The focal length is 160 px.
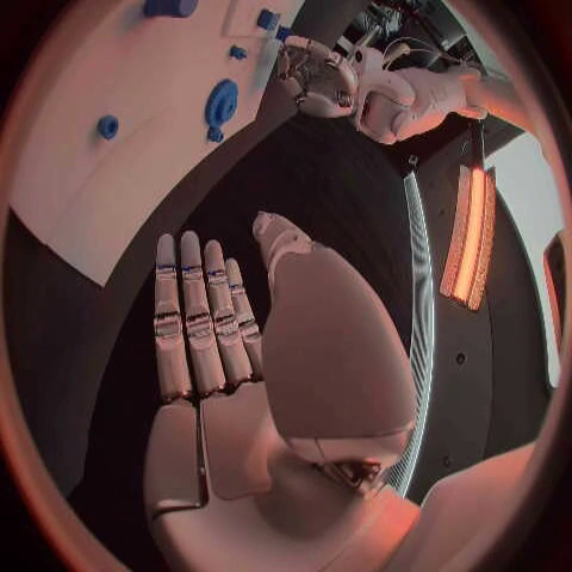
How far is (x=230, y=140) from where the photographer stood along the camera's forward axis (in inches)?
10.92

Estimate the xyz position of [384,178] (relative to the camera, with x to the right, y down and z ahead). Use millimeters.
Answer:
(1173, -983, 1458)

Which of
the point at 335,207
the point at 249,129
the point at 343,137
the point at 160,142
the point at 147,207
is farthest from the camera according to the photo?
the point at 343,137

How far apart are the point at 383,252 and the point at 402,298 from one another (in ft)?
1.218

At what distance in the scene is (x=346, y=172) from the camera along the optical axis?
1.160 meters

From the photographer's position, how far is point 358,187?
1178 millimetres

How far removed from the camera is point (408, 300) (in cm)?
117.7

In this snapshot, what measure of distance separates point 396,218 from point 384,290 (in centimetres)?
77.3

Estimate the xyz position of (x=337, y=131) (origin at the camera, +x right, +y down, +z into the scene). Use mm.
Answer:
(571, -1257, 1293)

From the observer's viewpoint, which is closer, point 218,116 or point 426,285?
point 218,116

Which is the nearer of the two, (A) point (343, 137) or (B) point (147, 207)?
(B) point (147, 207)

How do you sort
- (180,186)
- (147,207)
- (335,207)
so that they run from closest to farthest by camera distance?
1. (147,207)
2. (180,186)
3. (335,207)

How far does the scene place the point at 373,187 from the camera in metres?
1.294

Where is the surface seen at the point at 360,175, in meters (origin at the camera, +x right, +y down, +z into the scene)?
(0.722, -0.807, 1.241)

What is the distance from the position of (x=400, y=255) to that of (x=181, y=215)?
1648mm

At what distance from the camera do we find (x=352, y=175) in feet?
3.890

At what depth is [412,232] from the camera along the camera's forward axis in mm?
1437

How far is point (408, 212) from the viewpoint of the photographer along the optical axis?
1.560 meters

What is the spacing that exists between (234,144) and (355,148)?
1.632 meters

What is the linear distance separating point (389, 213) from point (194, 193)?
1.655m

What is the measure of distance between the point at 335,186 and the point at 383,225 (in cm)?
55.0

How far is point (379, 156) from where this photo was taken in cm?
156.4

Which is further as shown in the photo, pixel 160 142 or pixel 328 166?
pixel 328 166
